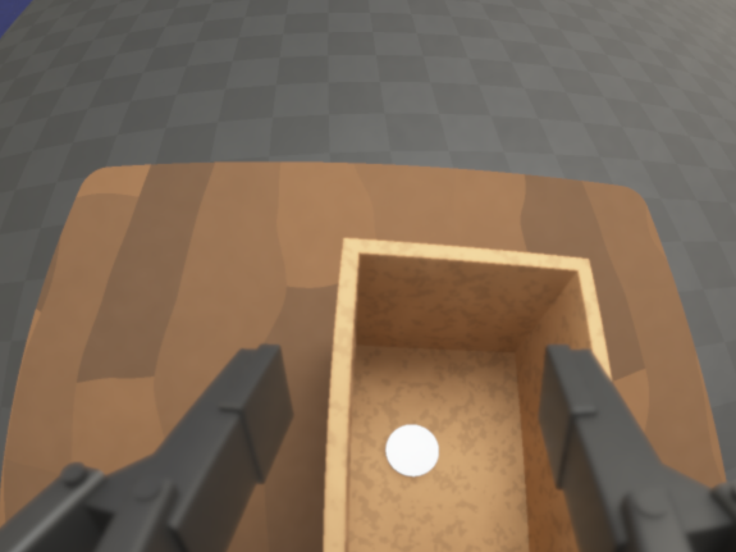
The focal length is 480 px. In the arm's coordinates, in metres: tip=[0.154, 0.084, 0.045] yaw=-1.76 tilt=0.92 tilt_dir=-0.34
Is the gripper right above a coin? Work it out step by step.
Coin: pixel (412, 451)
Spot straight below the gripper: (388, 449)
Offset right in the picture ≈ 0.009 m
Offset up in the picture ≈ 0.000 m
Picture right, in the arm's axes = (cos(yaw), sin(yaw)) = (cos(-1.76), sin(-1.76)) = (-0.188, -0.982)
Picture up, in the arm's axes = (-sin(yaw), cos(yaw)) = (0.982, -0.188)
Move = offset right × picture right + offset up × picture up = 0.009 × (-0.188, -0.982) + 0.000 × (0.982, -0.188) = (-0.002, -0.009) m
Target = tip + move = (0.154, 0.084) + (-0.002, -0.009) = (0.152, 0.075) m
Distance to move = √((-0.002)² + (-0.009)²) = 0.009 m
Lined up (within 0.02 m)? 0.009 < 0.02, so yes
